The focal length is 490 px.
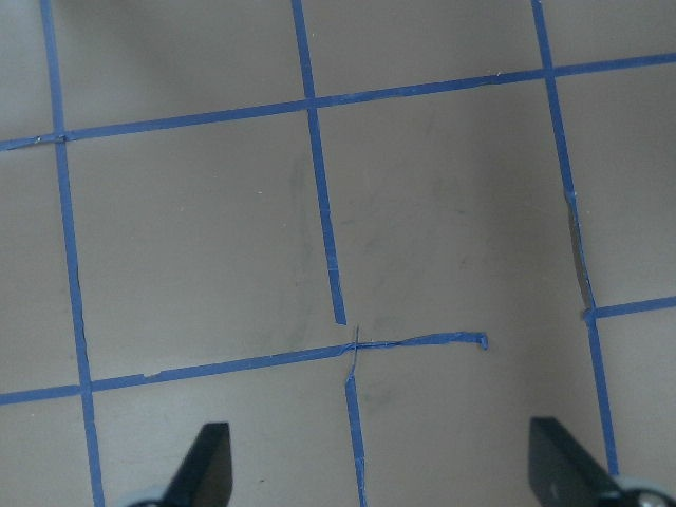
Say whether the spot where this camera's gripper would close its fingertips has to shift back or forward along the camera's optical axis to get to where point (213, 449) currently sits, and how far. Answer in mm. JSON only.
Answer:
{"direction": "back", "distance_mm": 32}

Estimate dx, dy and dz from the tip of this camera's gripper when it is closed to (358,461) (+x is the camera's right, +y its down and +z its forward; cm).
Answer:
(0.6, 13.4, 29.6)

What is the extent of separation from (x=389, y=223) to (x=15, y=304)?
35.7 cm

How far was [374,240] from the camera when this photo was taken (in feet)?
1.526

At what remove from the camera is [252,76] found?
18.45 inches

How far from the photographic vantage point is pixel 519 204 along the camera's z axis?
18.49 inches

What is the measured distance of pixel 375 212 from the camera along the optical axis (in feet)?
1.530

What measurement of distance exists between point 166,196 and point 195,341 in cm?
13.9

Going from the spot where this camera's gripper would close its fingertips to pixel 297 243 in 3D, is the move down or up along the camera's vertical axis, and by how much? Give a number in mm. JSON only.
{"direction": "up", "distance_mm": 69}

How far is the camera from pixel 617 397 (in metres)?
0.465

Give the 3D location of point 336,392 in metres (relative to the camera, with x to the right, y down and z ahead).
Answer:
(-0.003, 0.128, 0.459)

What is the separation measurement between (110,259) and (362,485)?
316 millimetres

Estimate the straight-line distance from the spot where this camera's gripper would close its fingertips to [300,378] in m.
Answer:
0.307

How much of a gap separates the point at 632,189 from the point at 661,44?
14.8 centimetres

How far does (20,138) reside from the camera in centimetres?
46.1

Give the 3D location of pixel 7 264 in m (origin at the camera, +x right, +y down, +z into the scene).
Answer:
(-0.309, 0.009, 0.456)

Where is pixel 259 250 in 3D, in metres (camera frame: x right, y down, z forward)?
(-0.076, -0.004, 0.462)

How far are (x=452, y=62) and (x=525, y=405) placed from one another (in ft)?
1.097

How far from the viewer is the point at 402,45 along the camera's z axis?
1.553ft

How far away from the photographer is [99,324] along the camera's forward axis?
0.456 meters

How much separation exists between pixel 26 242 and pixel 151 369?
0.167m

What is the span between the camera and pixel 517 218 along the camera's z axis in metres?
0.469
